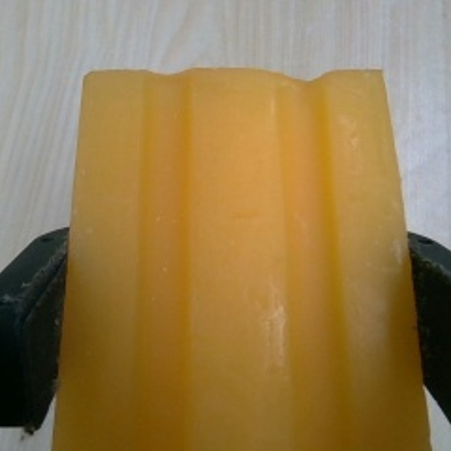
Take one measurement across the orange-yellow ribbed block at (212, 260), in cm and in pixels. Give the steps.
Actual size: about 6.5 cm
Endpoints: (70, 260), (408, 260)
Size in the image = 408 - 70 = 338 px
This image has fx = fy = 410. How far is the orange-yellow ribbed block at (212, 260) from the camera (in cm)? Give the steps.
Distance from the camera = focal length * actual size / size in the image = 410 * 6.5 / 338 = 7.9 cm
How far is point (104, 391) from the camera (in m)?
0.073
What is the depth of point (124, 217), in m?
0.080
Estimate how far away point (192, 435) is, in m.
0.071
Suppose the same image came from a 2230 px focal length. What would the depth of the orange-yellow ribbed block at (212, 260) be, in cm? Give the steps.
Distance from the camera = focal length * actual size / size in the image = 2230 * 6.5 / 338 = 42.9 cm
